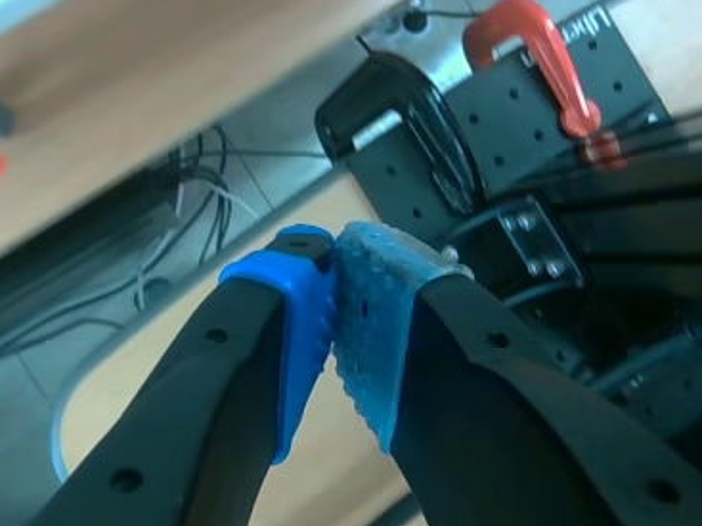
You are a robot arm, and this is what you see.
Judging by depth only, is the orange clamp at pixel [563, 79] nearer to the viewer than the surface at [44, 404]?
Yep

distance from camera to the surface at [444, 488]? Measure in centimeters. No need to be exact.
10 cm

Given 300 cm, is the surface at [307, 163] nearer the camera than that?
Yep

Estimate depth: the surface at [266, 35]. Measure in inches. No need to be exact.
18 in

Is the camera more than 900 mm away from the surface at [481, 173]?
Nope

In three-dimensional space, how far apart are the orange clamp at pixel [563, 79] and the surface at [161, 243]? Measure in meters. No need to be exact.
0.80 m

